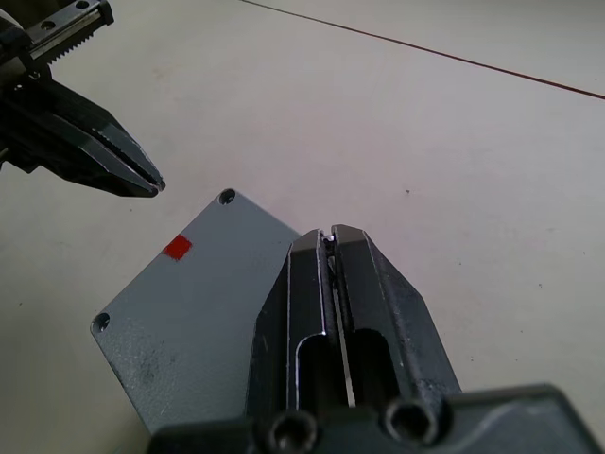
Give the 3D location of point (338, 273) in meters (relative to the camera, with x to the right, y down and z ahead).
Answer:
(0.007, 0.010, 0.075)

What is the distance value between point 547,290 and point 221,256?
13.1 centimetres

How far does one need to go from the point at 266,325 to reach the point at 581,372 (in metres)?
0.13

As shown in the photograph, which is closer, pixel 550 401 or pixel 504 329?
pixel 550 401

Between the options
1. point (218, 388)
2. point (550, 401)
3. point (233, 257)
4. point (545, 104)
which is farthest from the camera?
point (545, 104)

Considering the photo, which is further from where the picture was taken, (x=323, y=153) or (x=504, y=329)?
(x=323, y=153)

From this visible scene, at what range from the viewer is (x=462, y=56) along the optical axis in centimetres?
25.0

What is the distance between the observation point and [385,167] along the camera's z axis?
207 millimetres

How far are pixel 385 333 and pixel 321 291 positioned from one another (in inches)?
0.56

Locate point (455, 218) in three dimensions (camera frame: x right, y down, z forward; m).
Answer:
(0.074, -0.002, 0.178)

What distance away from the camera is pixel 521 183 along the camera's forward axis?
182 millimetres

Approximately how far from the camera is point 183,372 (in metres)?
0.11

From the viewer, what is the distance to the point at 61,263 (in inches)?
8.77

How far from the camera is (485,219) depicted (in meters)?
0.17

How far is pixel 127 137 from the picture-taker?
16.6cm

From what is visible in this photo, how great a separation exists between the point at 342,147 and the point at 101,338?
15.9 centimetres

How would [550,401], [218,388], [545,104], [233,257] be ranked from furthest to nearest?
[545,104] → [233,257] → [218,388] → [550,401]

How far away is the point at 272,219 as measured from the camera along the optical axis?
0.457ft

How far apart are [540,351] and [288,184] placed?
143mm

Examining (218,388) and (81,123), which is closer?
(218,388)

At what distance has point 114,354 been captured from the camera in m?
0.12

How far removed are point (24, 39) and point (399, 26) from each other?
0.812ft

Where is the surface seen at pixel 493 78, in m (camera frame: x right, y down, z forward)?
(0.121, -0.091, 0.231)
